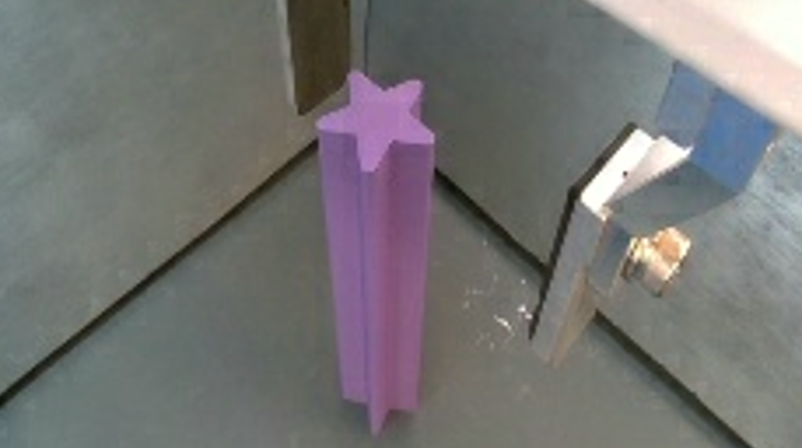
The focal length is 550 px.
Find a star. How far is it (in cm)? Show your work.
Position in the image: (379, 117)
Opposite edges: (332, 133), (423, 96)
Apparent size = √((423 − 332)² + (133 − 96)²) = 98 px
True size ≈ 3.7 cm
Depth = focal length × true size / apparent size = 550 × 3.7 / 98 = 20.8 cm
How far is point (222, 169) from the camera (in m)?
0.373
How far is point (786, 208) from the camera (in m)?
0.289
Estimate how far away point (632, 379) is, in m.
0.324
